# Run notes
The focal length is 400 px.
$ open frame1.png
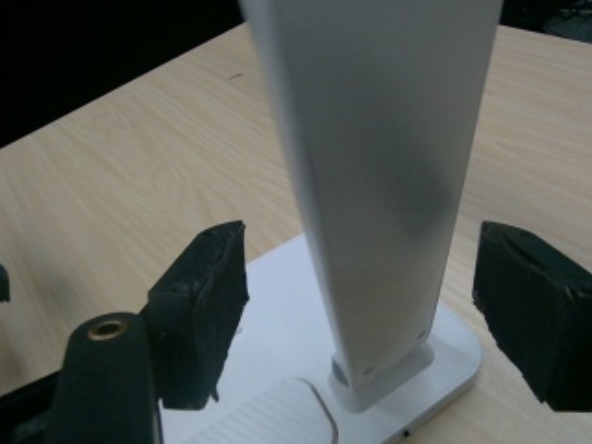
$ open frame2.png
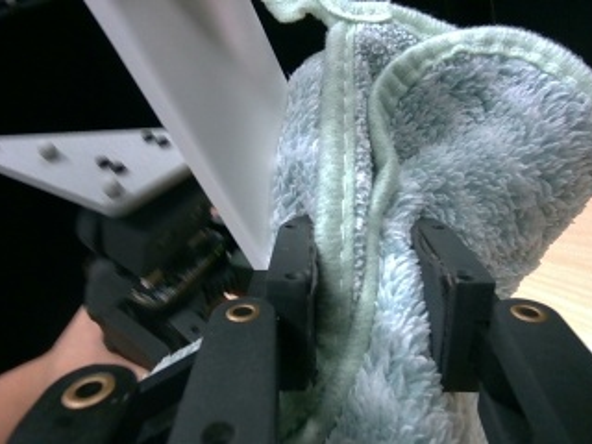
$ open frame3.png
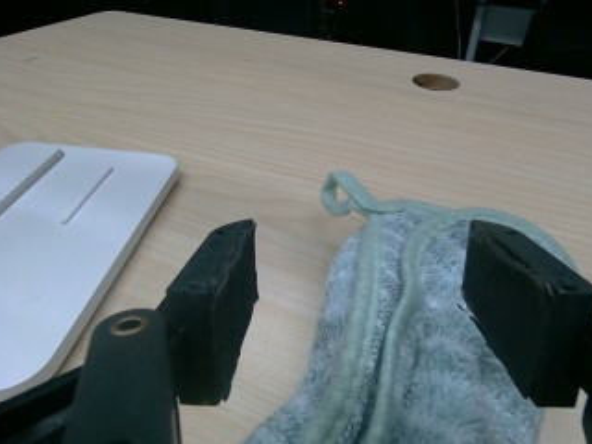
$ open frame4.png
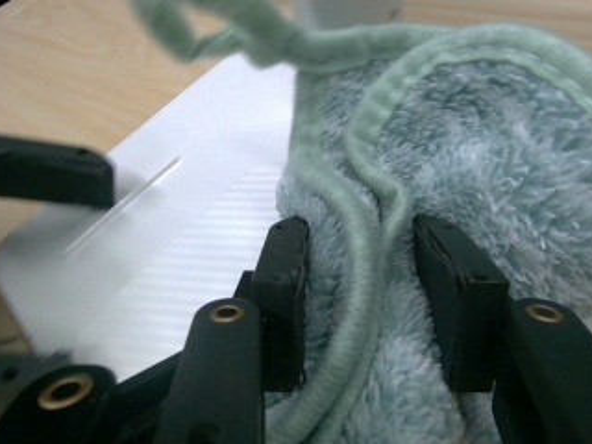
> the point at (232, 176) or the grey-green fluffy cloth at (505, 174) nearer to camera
The grey-green fluffy cloth at (505, 174).
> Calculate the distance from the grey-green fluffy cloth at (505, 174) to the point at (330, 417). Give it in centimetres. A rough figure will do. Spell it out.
Six centimetres.
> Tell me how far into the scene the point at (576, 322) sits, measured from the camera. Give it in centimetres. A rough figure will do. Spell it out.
Six centimetres.
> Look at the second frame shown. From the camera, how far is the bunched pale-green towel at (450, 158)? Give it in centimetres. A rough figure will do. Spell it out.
Ten centimetres.
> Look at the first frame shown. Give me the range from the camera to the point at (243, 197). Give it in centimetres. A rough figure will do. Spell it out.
Thirty centimetres.
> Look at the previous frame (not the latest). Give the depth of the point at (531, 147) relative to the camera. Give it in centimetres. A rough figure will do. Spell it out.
Thirty-one centimetres.
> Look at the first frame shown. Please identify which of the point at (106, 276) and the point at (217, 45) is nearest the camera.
The point at (106, 276).
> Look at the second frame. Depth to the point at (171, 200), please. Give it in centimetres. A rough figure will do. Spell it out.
Sixteen centimetres.
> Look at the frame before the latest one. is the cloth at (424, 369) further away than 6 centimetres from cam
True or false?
True.
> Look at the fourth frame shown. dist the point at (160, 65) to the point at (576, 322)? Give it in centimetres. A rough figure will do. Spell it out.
Twenty-five centimetres.
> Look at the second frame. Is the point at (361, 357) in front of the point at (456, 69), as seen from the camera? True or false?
True.
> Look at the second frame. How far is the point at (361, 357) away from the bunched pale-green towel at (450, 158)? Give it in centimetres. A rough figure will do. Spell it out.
Six centimetres.
